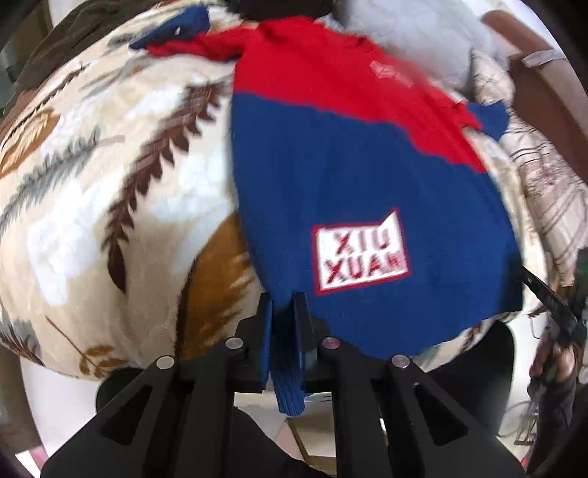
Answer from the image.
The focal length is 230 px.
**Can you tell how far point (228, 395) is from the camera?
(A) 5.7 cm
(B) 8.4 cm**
(A) 5.7 cm

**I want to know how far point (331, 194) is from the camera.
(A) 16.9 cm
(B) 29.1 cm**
(A) 16.9 cm

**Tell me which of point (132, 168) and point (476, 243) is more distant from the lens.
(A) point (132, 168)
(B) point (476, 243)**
(B) point (476, 243)

